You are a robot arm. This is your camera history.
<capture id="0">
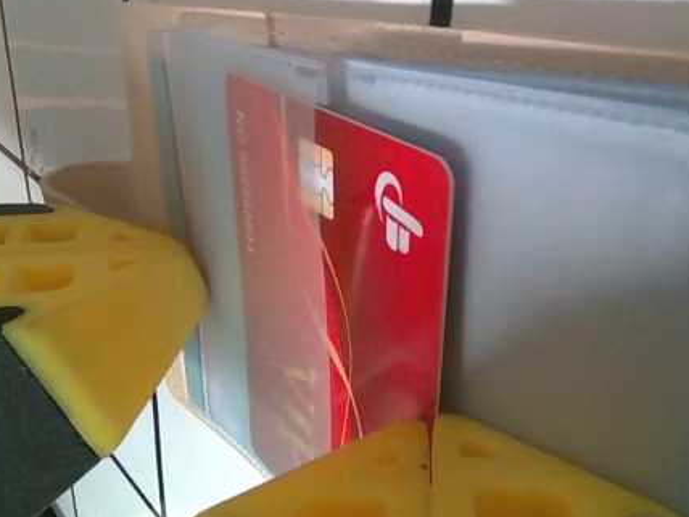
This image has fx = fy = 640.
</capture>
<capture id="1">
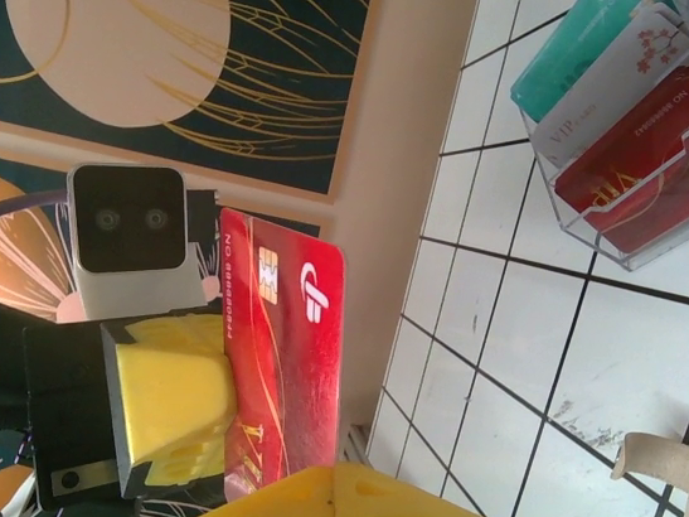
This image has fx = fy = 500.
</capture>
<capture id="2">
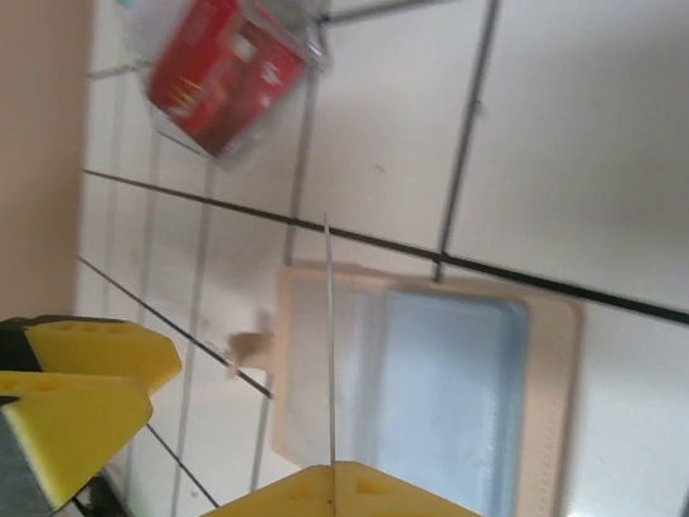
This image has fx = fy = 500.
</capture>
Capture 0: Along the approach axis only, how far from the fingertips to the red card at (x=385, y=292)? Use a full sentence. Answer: Counting only the direction the gripper points, the red card at (x=385, y=292) is ahead of the jaw tips by 0.7cm.
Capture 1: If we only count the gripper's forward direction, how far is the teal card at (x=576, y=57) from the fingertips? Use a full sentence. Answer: Along the tool axis, the teal card at (x=576, y=57) sits beyond the tool tip by 24.3cm.
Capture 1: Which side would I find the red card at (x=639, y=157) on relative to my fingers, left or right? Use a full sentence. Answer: Relative to the gripper, the red card at (x=639, y=157) is on the right.
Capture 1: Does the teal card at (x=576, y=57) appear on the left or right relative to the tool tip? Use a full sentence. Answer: To reach the teal card at (x=576, y=57), the hand has to go right.
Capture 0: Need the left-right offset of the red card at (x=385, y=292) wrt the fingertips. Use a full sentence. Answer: The sideways correction needed to align the end effector with the red card at (x=385, y=292) is 0.6cm to the left.
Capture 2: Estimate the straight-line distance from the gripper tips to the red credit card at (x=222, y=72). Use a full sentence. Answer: Measured at the fingertips, my distance to the red credit card at (x=222, y=72) is 23.1cm.
